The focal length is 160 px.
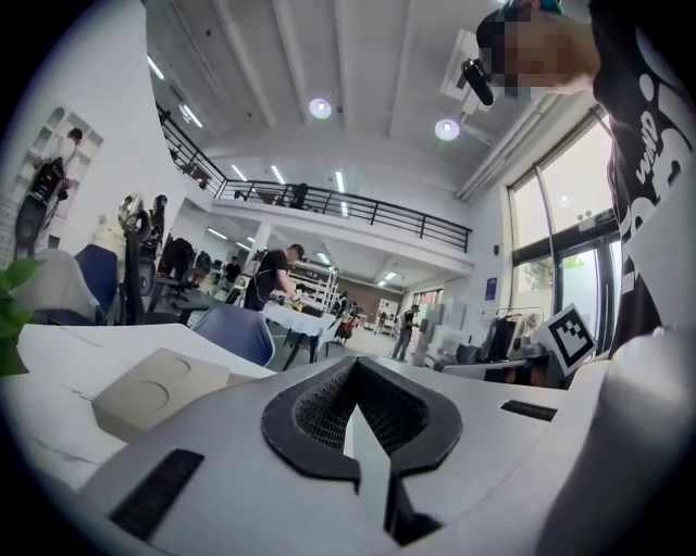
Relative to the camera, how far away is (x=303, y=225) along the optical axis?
3.698 meters

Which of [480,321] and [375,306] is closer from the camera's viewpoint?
[480,321]

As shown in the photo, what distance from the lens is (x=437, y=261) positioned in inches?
140.73

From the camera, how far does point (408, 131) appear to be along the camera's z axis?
345.5 centimetres

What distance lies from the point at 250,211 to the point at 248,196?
0.849 m

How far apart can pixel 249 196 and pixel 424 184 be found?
5.189m

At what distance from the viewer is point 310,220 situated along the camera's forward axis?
369.1 cm

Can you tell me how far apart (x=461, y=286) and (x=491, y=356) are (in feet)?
7.218

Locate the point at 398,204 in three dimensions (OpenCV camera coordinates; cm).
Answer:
(122.0, -191.1, 401.1)

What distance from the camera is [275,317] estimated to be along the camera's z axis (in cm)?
144.1

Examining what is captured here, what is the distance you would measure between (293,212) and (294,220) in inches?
8.57

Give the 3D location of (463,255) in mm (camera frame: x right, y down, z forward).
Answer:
(2689, -527, 3502)

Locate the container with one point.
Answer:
(152, 394)

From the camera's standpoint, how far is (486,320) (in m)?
2.615

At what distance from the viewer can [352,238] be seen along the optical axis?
364.2 centimetres

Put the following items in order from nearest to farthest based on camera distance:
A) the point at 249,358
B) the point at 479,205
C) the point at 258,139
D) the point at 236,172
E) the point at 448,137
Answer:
the point at 249,358 → the point at 448,137 → the point at 479,205 → the point at 258,139 → the point at 236,172

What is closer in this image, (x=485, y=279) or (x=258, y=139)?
(x=485, y=279)

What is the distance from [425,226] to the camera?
386.9 centimetres
